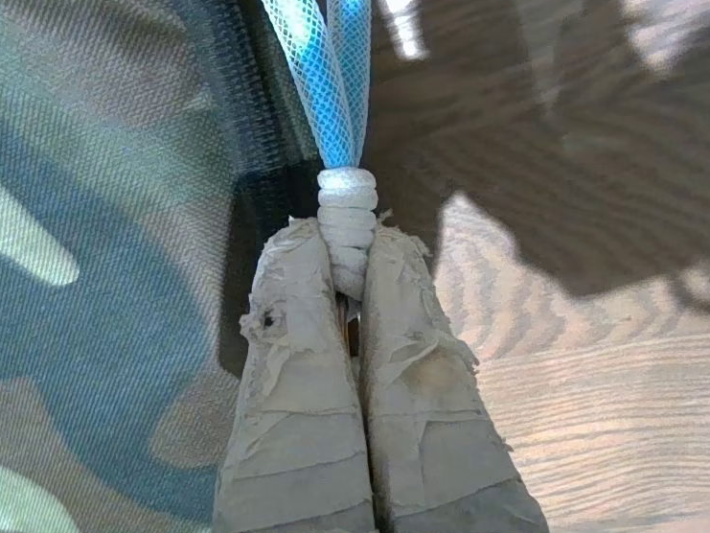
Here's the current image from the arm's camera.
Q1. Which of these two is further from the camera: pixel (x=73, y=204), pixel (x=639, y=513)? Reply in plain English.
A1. Pixel (x=639, y=513) is deeper.

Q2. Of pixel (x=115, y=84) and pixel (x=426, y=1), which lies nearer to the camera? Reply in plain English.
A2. That would be pixel (x=115, y=84).

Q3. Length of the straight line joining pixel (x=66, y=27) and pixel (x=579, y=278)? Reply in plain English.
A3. Somewhere around 29.1cm.

